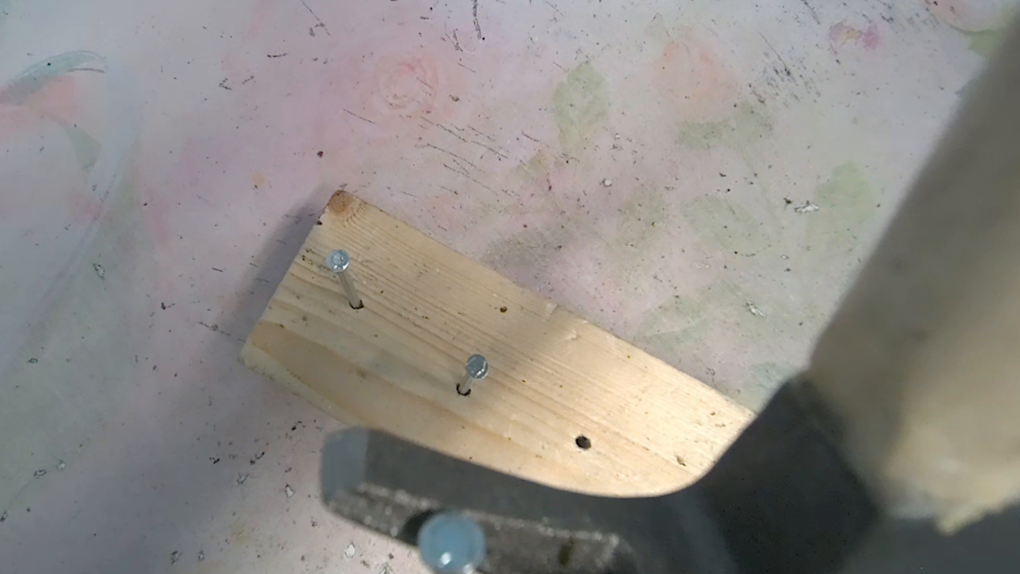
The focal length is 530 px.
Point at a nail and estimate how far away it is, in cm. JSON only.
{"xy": [336, 263], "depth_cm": 21.0}
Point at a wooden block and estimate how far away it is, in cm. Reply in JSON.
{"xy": [584, 414], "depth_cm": 20.1}
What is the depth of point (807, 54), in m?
0.284
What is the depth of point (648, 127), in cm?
27.2
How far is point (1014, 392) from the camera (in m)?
0.046
